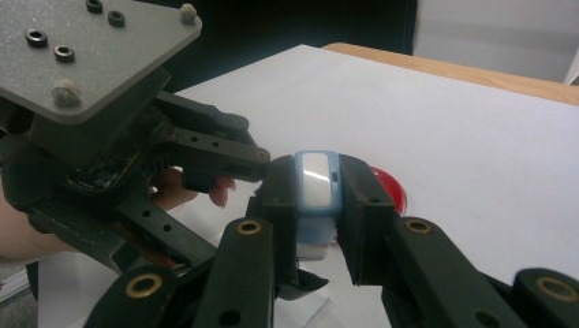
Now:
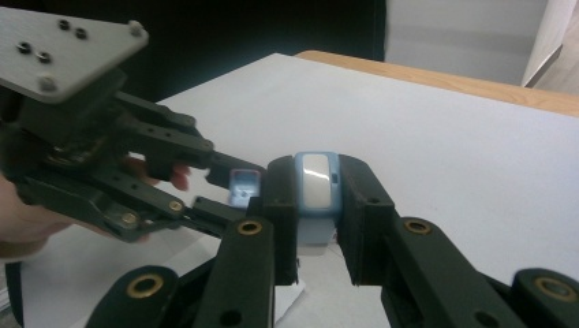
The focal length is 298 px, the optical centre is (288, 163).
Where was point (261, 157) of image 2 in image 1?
[285, 152]
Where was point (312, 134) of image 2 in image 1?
[339, 129]
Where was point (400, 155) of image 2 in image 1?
[436, 155]
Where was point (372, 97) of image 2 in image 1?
[404, 93]
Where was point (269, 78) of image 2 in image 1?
[295, 70]
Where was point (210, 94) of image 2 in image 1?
[235, 85]
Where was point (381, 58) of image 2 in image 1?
[410, 53]
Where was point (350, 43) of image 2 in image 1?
[378, 37]
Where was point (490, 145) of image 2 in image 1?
[540, 149]
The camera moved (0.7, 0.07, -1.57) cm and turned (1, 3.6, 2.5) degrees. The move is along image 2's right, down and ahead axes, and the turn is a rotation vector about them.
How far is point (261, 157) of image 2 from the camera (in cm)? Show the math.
In image 1: (285, 152)
Lens distortion: small
Corrected for the turn = (285, 152) rotated by (-1, -3.6, -2.5) degrees = (266, 158)
Disparity in x = 266 − 261 = 5 px, too small to triangulate
Estimated depth ≈ 34.0 cm
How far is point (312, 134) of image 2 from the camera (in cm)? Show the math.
In image 1: (339, 129)
Lens distortion: small
Corrected for the turn = (339, 129) rotated by (-1, -3.6, -2.5) degrees = (318, 133)
Disparity in x = 318 − 312 = 6 px, too small to triangulate
Estimated depth ≈ 36.3 cm
